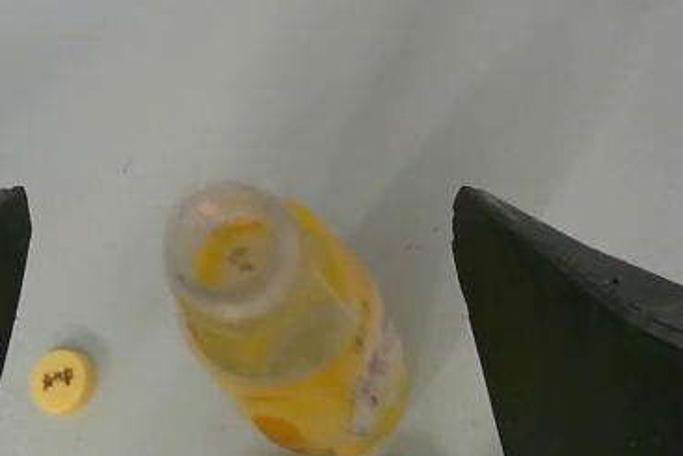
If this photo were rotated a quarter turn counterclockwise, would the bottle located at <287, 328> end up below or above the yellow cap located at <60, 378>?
above
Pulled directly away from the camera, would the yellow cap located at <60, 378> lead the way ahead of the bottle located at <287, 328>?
yes
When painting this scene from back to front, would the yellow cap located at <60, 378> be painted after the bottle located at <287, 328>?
no
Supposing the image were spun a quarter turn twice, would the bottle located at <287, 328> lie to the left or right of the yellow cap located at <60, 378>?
left
